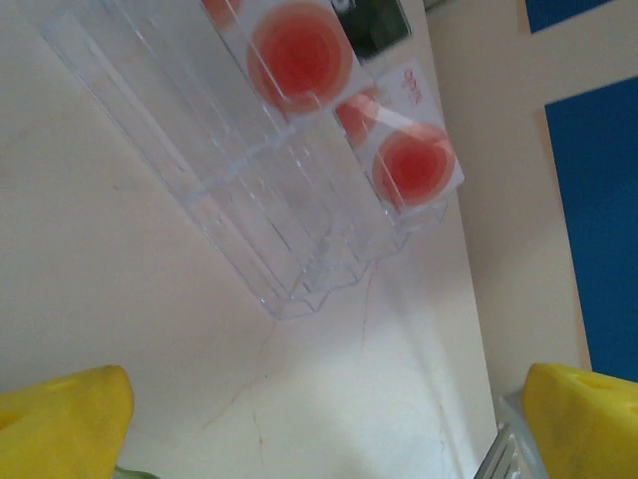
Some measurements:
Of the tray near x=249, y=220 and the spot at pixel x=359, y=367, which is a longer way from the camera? the spot at pixel x=359, y=367
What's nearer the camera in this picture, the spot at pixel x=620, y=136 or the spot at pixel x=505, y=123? the spot at pixel x=620, y=136
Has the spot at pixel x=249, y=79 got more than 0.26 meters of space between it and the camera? no
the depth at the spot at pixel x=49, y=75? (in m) 0.172 meters
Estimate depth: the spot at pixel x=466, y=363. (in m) 0.516 meters
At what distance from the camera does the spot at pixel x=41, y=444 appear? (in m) 0.067 meters
